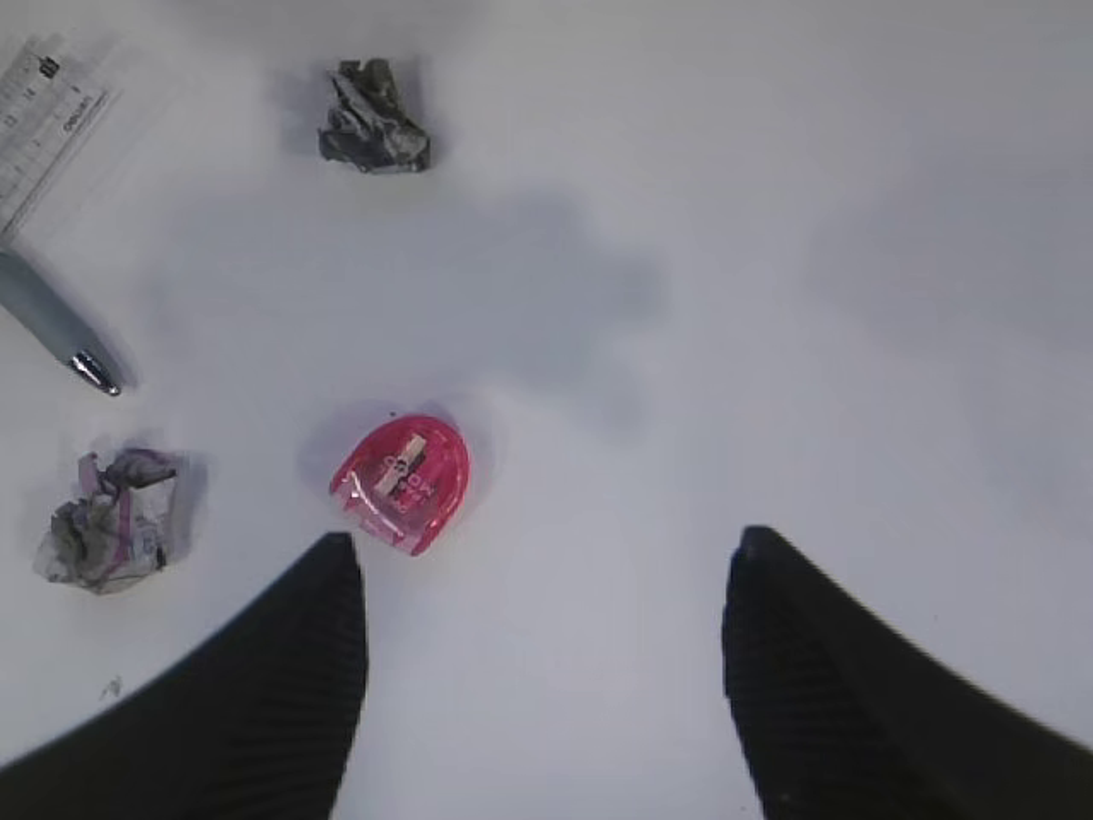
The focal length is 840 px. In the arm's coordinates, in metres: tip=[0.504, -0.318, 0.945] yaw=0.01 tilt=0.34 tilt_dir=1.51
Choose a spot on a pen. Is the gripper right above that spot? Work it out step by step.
Pen: pixel (28, 298)
Going straight down, the gripper lands at: (519, 415)
Gap right in the picture: about -0.152 m
Gap up in the picture: about 0.039 m
Picture right, in the arm's axes = (cos(yaw), sin(yaw)) = (cos(0.01), sin(0.01)) = (1.000, 0.010)
Picture up, in the arm's axes = (-sin(yaw), cos(yaw)) = (-0.010, 1.000)
Move = gap right * picture right + gap up * picture up = -0.152 * (1.000, 0.010) + 0.039 * (-0.010, 1.000) = (-0.152, 0.037) m
Target = tip + move = (0.504, -0.318) + (-0.152, 0.037) = (0.352, -0.281) m
Distance to move = sqrt((-0.152)^2 + 0.037^2) = 0.156 m
Lined up (within 0.02 m)? 0.156 >= 0.02, so no
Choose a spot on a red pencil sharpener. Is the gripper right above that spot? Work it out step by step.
Red pencil sharpener: pixel (400, 486)
Going straight down, the gripper lands at: (519, 415)
Gap right in the picture: about -0.037 m
Gap up in the picture: about -0.020 m
Picture right, in the arm's axes = (cos(yaw), sin(yaw)) = (cos(0.01), sin(0.01)) = (1.000, 0.010)
Picture up, in the arm's axes = (-sin(yaw), cos(yaw)) = (-0.010, 1.000)
Move = gap right * picture right + gap up * picture up = -0.037 * (1.000, 0.010) + (-0.020) * (-0.010, 1.000) = (-0.037, -0.020) m
Target = tip + move = (0.504, -0.318) + (-0.037, -0.020) = (0.467, -0.338) m
Distance to move = sqrt((-0.037)^2 + (-0.020)^2) = 0.042 m
Lined up (within 0.02 m)? 0.042 >= 0.02, so no
